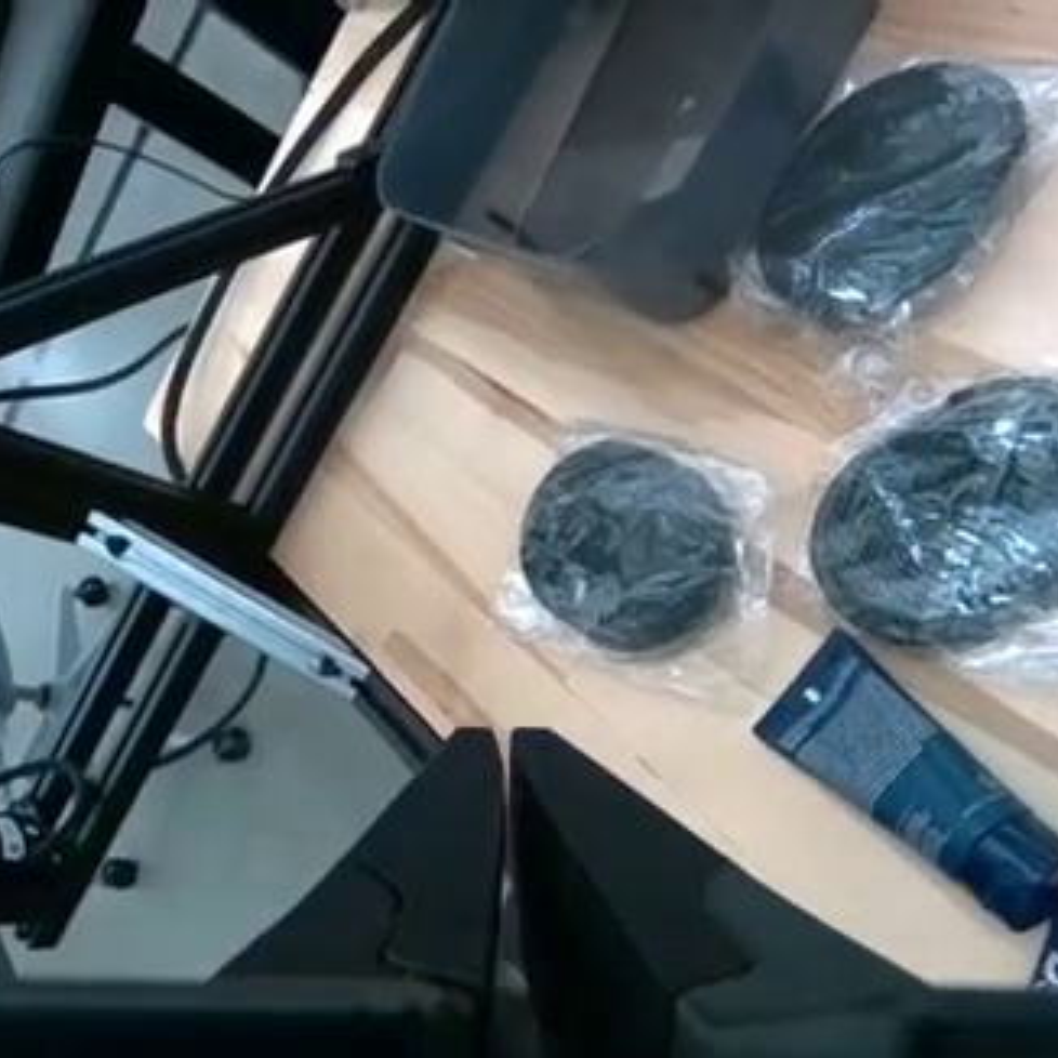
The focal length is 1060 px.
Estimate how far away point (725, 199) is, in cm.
39.1
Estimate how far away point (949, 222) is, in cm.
35.3
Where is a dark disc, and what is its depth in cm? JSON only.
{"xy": [631, 563], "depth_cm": 41.2}
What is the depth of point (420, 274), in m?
0.550
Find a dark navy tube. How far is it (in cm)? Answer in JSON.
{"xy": [845, 725], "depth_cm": 33.8}
